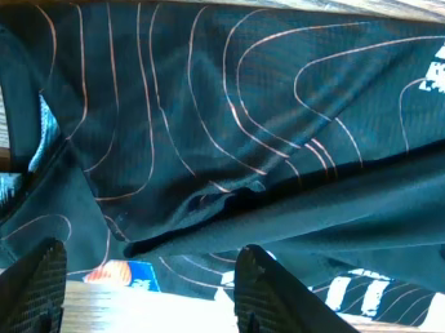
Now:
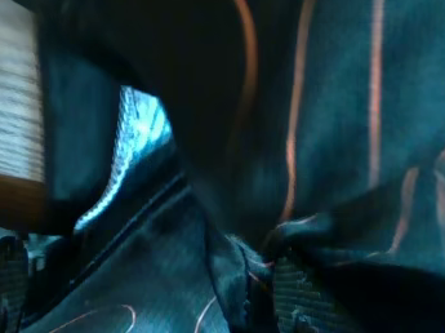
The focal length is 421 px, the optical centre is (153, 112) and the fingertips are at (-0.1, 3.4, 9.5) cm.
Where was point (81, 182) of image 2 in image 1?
[28, 145]
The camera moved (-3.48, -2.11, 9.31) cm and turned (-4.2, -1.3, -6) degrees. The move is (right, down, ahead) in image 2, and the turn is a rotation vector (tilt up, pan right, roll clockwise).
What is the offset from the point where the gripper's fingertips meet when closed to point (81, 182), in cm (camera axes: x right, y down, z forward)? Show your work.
In image 1: (28, 145)
Lens distortion: small
Corrected for the turn = (28, 145) rotated by (4.2, 1.3, 6) degrees = (37, 101)
Disparity in y = 101 - 182 = -81 px
Pixels from centre = 101 - 112 = -11 px
Depth = (focal length · move down - pixels from centre · move ahead) / disparity = (421 · (-2.11) - (-11) · 9.31) / (-81) = (-888.31 - (-102.41)) / (-81) = -785.9 / (-81) = 9.7 cm
Right of the camera = (x - centre x) · depth / focal length = (81 - 153) · 9.7 / 421 = -1.7 cm
Down from the camera = (y - centre y) · depth / focal length = (182 - 112) · 9.7 / 421 = 1.6 cm
From the fingertips = (right, down, depth) - fingertips = (-1.7, 1.6, 9.7) - (-0.1, 3.4, 9.5) = (-1.6, -1.8, 0.2) cm
Is that point where the fingertips would close? maybe
